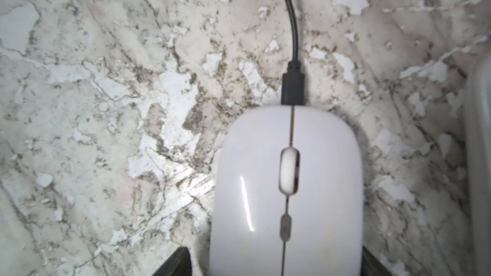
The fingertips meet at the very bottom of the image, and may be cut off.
What's the sideways correction so the jaws line up with the wireless mouse @ (x=288, y=197)?
Answer: Right 0.008m
How far is the wireless mouse @ (x=288, y=197) displaced vertically from the end effector's aim, in the end effector frame?
a: up 0.037m
b: down 0.037m
Answer: a
